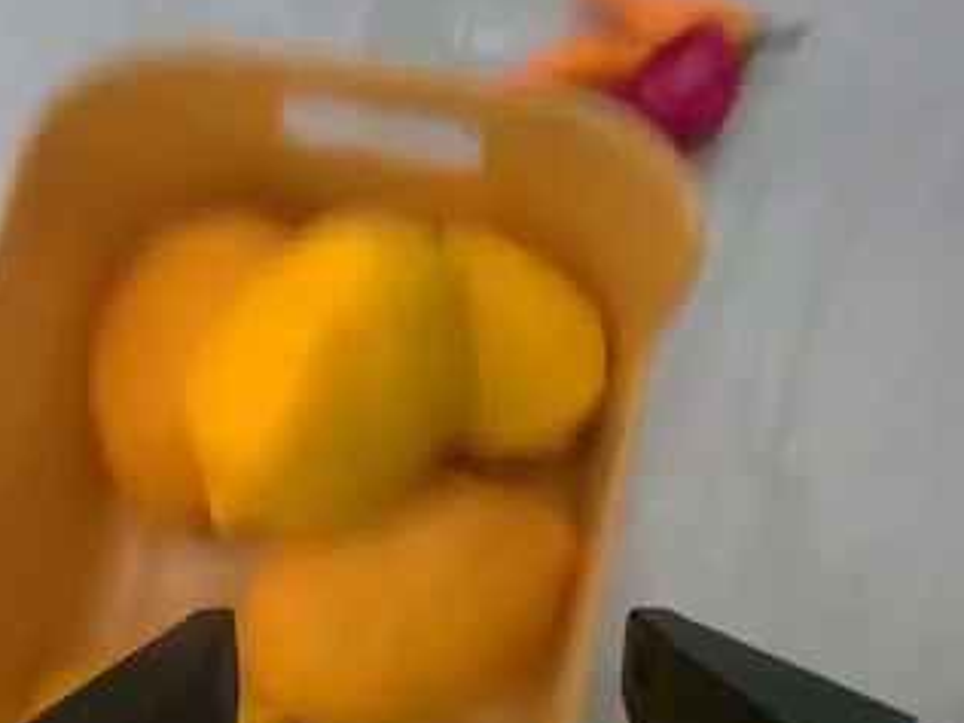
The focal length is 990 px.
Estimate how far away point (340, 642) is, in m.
0.217
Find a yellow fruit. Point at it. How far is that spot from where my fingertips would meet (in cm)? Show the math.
Where the fingertips would meet: pixel (432, 670), depth ≈ 11.0 cm
Yellow fruit: pixel (337, 370), depth ≈ 18.6 cm
Ahead = object depth - fingertip depth = 18.6 - 11.0 = 7.6 cm
Right of the fingertips ≈ -1.1 cm
Down from the fingertips ≈ -4.3 cm
Distance = √(ahead² + right² + down²) = √(7.6² + (-1.1)² + (-4.3)²) = 8.8 cm
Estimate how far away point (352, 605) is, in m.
0.216
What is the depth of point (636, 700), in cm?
10.6
